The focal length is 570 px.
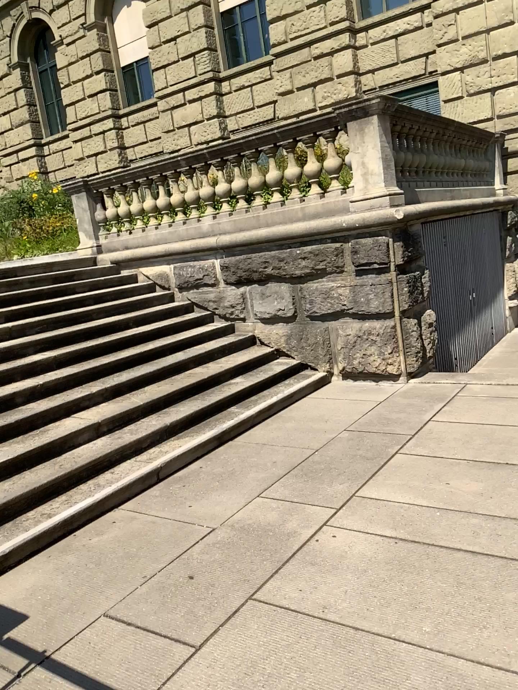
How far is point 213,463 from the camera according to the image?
4.49m

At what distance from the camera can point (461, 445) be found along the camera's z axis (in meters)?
4.21

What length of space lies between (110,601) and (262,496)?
1.24m

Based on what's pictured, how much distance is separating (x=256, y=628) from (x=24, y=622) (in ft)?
3.77

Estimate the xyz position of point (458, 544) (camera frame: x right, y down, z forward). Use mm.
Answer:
(1009, 1040, 2885)

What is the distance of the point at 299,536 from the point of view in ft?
10.4

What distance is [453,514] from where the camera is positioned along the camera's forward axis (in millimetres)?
3197

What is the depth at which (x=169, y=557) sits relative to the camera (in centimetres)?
312

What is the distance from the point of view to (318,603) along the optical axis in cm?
255

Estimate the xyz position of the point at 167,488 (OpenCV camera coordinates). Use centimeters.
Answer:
(-64, 106, 404)

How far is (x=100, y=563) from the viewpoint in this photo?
316cm

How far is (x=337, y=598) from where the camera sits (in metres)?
2.56

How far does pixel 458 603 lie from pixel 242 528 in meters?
1.31

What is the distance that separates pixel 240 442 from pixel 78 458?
133cm

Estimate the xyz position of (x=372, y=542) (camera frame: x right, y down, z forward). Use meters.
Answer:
(0.60, 1.07, 3.01)

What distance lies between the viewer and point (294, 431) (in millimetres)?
4977
